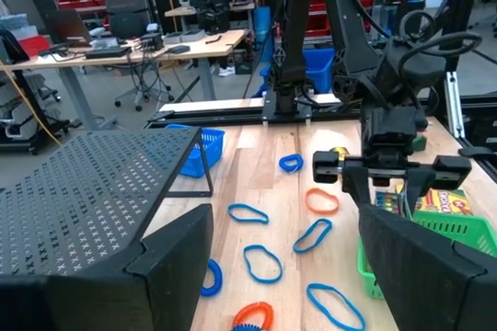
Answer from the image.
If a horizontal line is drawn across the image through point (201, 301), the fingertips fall above it.
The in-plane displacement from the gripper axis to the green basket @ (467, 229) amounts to 254 millimeters to the right and 149 millimeters down.
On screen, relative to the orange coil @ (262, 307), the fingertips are higher.
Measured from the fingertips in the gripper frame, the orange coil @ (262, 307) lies 10 millimeters to the left, 223 millimeters down and 180 millimeters forward.
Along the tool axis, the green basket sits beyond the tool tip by 236 millimeters.
